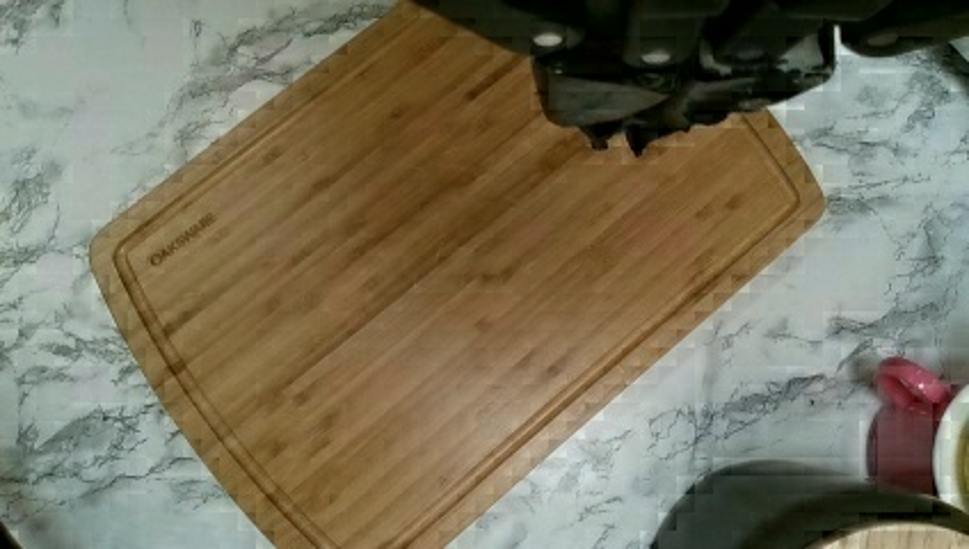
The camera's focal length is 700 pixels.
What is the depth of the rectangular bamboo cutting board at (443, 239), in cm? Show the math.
Physical size ≈ 29.2 cm
Endpoints: (305, 78), (592, 413)
Size in pixels = sqrt((592 - 305)^2 + (413 - 78)^2) = 441 px
Depth = focal length * physical size / size in pixels = 700 * 29.2 / 441 = 46.3 cm
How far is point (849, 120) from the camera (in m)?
0.49
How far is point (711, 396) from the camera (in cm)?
45.2
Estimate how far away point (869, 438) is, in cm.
45.0
